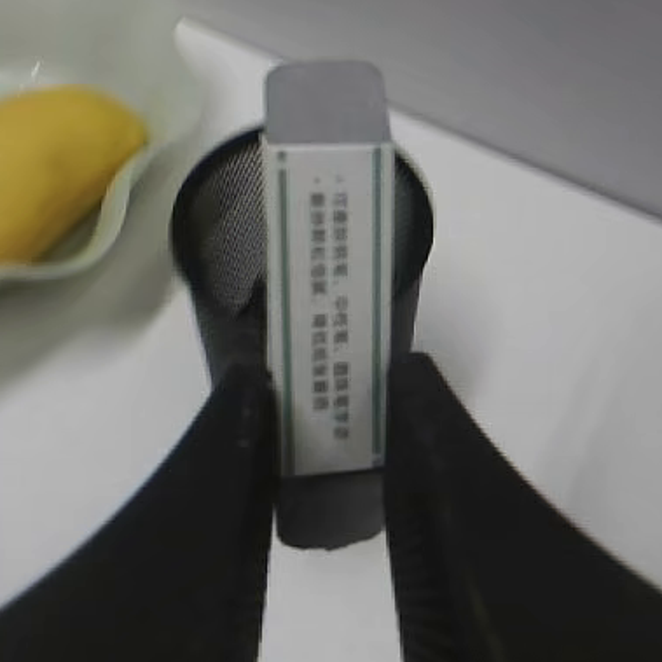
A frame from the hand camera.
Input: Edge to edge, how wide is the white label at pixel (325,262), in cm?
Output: 1.5 centimetres
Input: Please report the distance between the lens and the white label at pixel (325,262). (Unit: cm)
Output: 10.5 centimetres
